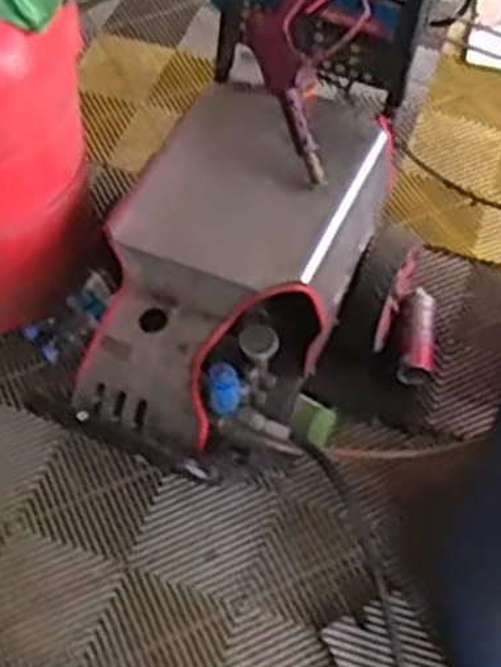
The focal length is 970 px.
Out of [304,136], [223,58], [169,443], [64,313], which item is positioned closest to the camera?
[169,443]

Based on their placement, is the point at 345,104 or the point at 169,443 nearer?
the point at 169,443

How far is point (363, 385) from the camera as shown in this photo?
5.821 ft

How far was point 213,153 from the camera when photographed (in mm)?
1564

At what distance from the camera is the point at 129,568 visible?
5.328 feet

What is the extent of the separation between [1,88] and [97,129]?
0.794 meters

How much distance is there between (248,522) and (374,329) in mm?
412

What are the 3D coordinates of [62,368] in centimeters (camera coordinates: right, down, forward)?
(-35.7, 6.6, 186.0)

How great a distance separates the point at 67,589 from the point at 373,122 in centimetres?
91.3

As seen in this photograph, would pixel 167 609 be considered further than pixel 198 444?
Yes

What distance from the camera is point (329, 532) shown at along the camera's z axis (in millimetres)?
1648

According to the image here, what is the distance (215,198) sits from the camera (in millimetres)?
1518

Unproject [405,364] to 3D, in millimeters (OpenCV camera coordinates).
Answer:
(289, 58, 1793)

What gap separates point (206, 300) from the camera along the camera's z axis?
1450 mm

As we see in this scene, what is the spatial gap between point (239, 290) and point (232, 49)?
1.569ft

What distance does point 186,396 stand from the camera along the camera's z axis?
1.455 metres

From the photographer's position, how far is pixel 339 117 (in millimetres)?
1572

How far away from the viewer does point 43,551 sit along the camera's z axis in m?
1.646

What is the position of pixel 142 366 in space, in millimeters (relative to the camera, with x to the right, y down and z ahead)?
(-162, 49, 1462)

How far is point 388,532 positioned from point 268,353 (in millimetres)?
393

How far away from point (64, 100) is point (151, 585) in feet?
2.613

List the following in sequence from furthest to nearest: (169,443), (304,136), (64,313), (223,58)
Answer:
(64,313), (223,58), (304,136), (169,443)

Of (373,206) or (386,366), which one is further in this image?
(386,366)
